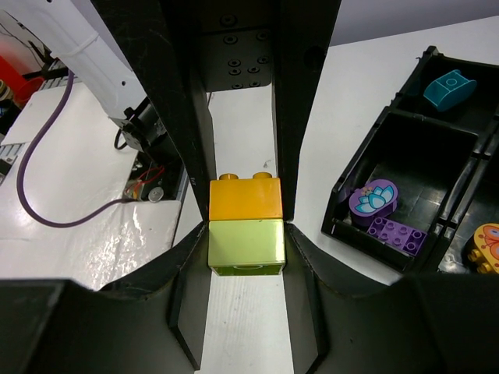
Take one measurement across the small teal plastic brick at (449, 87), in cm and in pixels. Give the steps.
Actual span ≈ 4.7 cm
Edge pixels: (442, 75), (458, 103)
Apparent span = √((458 - 442)² + (103 - 75)²) = 32 px
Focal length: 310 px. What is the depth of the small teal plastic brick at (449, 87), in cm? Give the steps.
Distance = focal length × actual span / apparent span = 310 × 4.7 / 32 = 45.5 cm
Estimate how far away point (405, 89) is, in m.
0.41
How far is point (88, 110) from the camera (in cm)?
76.6
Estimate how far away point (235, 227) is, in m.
0.13
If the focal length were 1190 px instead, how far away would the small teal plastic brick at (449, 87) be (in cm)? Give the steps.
Distance = focal length × actual span / apparent span = 1190 × 4.7 / 32 = 174.8 cm
